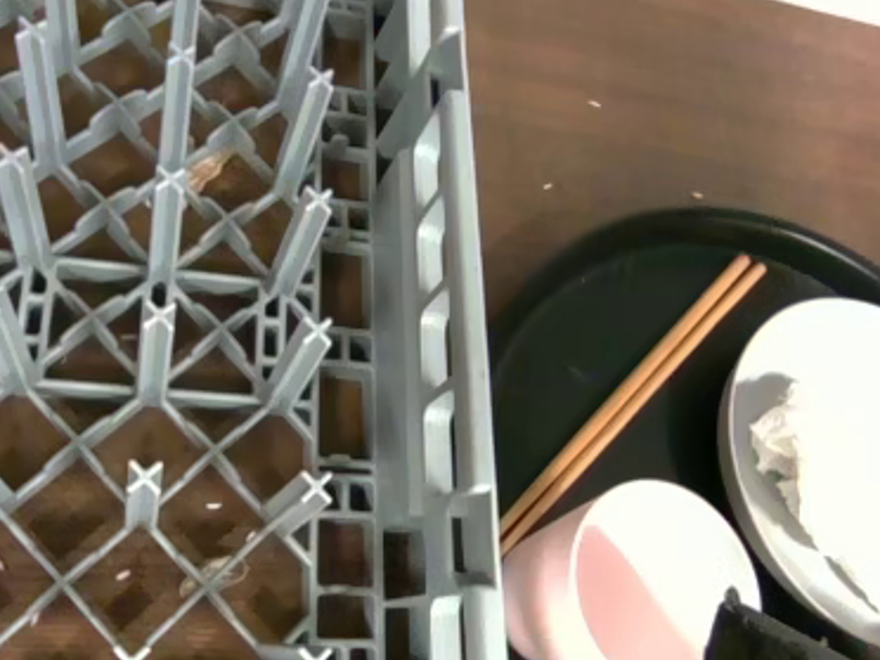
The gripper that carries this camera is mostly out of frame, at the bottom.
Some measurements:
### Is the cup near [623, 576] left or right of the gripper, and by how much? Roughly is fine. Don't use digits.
right by eleven centimetres

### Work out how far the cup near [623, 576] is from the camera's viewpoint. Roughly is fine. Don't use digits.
thirty centimetres

